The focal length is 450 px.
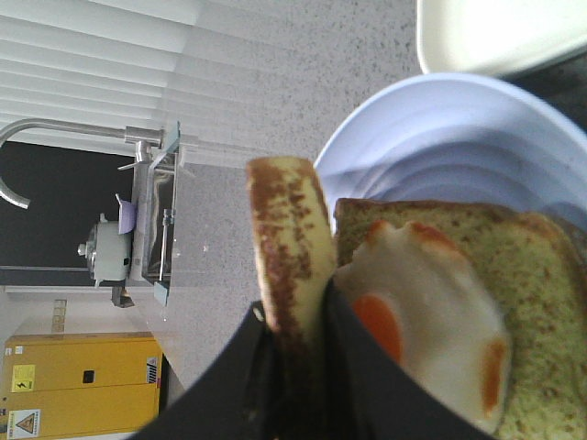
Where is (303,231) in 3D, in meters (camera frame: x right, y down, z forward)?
(0.003, 0.005, 0.104)

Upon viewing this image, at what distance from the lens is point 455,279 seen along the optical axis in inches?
5.77

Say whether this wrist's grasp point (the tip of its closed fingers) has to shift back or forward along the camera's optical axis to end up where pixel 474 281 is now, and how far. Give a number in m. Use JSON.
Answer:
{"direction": "forward", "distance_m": 0.025}

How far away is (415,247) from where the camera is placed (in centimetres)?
16.4

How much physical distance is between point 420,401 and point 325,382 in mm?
33

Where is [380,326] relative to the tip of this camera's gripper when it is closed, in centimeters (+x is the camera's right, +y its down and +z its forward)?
(3.1, 1.3, 5.7)

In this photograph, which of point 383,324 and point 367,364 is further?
point 383,324

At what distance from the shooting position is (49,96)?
125.8 cm

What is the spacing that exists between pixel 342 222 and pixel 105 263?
1.618 metres

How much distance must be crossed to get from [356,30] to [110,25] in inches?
29.72

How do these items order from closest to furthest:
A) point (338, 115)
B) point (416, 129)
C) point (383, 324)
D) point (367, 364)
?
point (367, 364)
point (383, 324)
point (416, 129)
point (338, 115)

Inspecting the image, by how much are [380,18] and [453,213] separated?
0.155 meters

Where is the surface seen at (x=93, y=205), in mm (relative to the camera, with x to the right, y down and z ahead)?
(-799, -15, 1836)

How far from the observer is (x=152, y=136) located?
3.723ft

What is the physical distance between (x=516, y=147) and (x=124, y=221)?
1649 mm

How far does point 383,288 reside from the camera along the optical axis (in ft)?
0.581

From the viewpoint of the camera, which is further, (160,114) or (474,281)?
(160,114)

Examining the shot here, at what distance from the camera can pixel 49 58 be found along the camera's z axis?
1.036 meters

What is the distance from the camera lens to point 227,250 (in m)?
0.509

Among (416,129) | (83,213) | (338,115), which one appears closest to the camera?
(416,129)

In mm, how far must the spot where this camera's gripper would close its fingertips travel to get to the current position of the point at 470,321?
57

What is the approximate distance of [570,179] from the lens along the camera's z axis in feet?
0.491

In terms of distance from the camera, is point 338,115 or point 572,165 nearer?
point 572,165

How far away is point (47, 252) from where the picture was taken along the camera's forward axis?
1784 mm

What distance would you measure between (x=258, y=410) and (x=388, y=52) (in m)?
0.226

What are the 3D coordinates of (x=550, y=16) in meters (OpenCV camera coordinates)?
(0.090, -0.066, 0.157)

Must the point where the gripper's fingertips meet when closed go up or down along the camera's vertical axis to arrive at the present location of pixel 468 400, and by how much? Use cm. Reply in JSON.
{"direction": "down", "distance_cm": 2.5}
